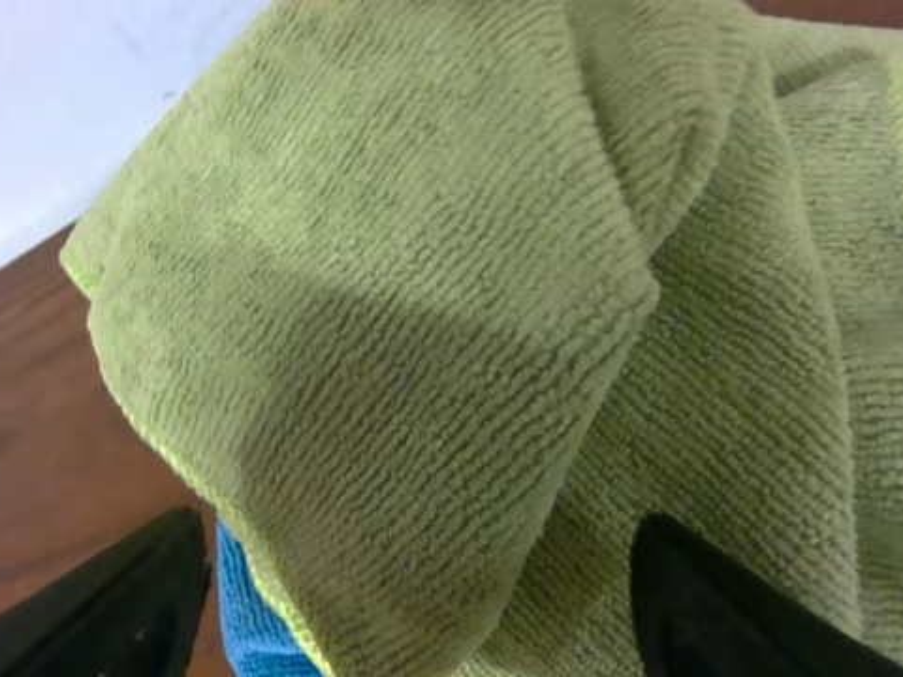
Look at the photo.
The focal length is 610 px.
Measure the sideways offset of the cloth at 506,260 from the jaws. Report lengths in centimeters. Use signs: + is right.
+1.3
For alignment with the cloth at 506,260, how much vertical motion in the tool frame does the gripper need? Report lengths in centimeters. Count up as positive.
+4.6
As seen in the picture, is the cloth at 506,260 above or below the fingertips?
above
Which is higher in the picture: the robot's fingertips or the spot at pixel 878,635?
the robot's fingertips
